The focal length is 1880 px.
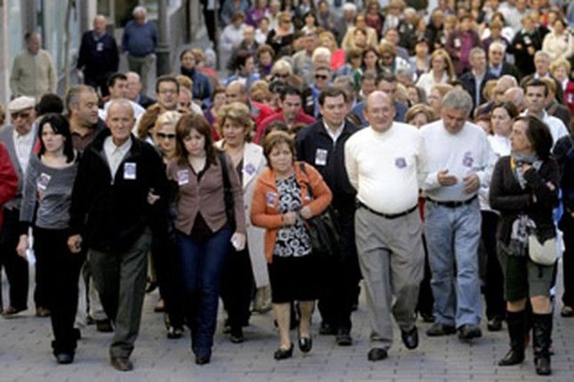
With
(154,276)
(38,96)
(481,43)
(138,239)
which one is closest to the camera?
(138,239)

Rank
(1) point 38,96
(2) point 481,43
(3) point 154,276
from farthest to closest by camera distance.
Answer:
1. (2) point 481,43
2. (1) point 38,96
3. (3) point 154,276

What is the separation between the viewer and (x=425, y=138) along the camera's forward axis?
1341 centimetres

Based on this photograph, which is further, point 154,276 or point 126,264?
point 154,276

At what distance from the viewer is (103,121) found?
14219 mm

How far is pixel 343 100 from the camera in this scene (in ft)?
45.4

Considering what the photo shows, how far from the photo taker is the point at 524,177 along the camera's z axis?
1249cm

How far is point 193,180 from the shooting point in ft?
42.3

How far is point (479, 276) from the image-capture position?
1447 centimetres

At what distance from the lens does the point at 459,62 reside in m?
28.0

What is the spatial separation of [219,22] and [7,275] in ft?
66.9

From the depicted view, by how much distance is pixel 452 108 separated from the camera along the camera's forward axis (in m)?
13.4

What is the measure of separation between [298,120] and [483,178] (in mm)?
2261

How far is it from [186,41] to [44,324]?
22.3 metres

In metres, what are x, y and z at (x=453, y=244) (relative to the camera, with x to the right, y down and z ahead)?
(1.20, 0.38, 13.57)

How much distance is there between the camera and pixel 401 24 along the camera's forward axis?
31.2 metres

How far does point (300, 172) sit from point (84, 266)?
7.11ft

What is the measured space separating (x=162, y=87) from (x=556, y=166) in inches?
165

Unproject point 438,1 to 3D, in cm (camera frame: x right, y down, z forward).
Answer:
(293, -367, 3634)

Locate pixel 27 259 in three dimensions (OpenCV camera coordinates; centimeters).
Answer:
(-204, 54, 1483)

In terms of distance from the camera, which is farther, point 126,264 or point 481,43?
point 481,43

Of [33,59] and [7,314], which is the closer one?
[7,314]

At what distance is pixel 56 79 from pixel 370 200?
38.9 feet
